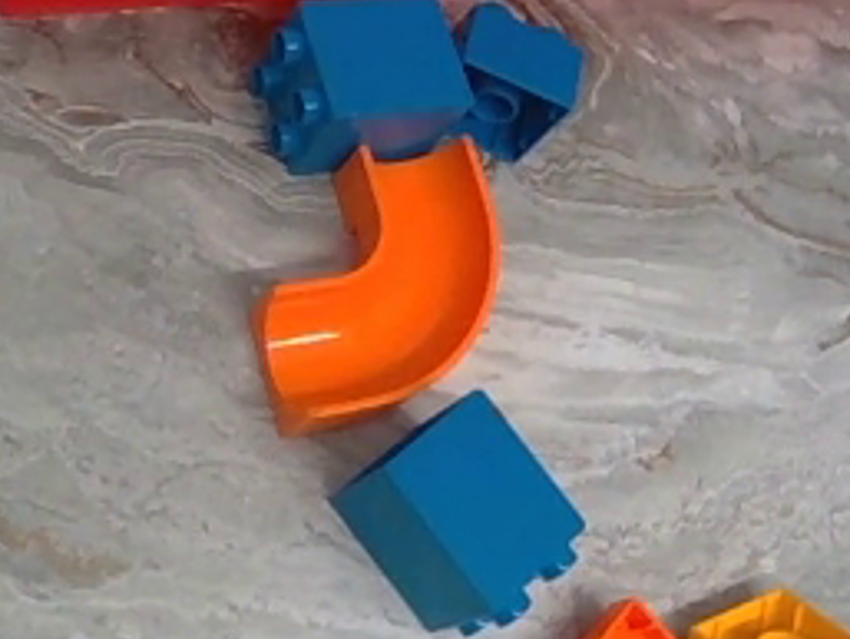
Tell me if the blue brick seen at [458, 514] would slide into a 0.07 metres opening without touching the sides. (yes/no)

Yes

